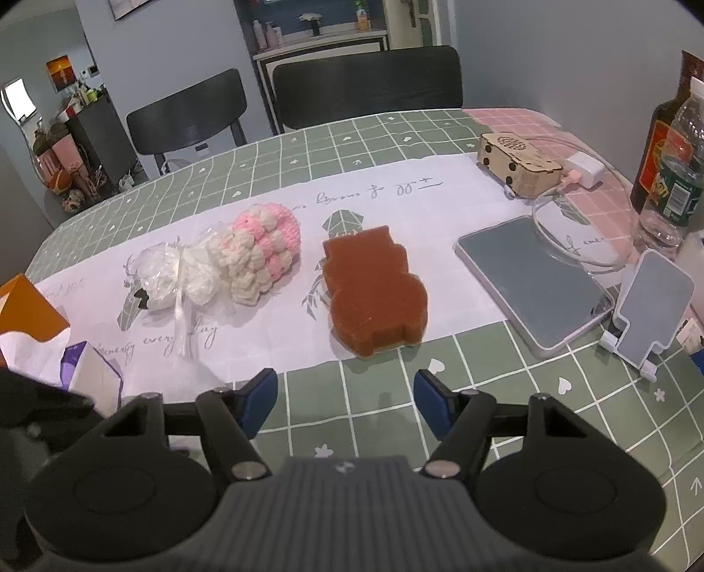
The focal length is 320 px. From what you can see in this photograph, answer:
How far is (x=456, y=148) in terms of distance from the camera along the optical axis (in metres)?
0.457

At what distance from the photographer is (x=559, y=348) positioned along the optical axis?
227 mm

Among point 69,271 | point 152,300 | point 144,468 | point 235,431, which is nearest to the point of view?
point 144,468

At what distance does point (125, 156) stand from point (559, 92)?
138.53 inches

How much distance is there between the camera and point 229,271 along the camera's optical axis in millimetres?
275

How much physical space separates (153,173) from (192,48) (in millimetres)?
884

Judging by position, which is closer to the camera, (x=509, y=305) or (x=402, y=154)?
(x=509, y=305)

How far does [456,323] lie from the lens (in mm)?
265

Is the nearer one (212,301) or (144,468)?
(144,468)

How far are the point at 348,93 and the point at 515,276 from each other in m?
0.537

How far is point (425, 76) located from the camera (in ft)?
1.875

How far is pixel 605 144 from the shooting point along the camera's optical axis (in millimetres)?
404

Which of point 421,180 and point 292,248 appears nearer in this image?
point 292,248

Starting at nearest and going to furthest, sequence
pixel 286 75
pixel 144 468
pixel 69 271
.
pixel 144 468, pixel 69 271, pixel 286 75

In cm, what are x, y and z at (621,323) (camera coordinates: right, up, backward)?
(23.3, -2.4, -20.9)

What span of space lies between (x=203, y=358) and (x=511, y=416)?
27.1cm

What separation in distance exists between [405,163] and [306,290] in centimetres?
25.5

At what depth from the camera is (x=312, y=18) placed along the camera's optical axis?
159.0 cm

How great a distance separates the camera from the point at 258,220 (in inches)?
11.00

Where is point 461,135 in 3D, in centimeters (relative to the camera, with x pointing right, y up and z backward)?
(18.9, 26.7, -48.3)

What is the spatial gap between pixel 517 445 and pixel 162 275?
0.348m

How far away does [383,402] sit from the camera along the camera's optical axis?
0.232 m

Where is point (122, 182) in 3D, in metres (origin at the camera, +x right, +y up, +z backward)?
(-2.153, 1.072, -2.477)
